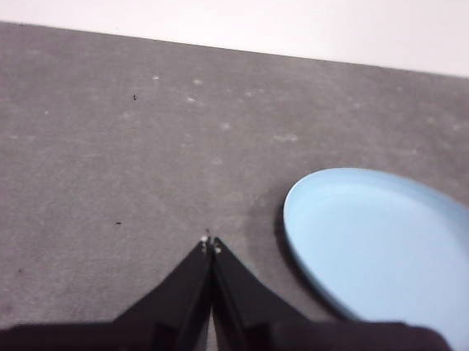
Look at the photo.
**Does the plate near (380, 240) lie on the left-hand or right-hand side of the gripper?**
right

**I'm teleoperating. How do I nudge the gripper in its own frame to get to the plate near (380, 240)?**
right by 14.9 cm, then down by 9.9 cm, then forward by 17.6 cm

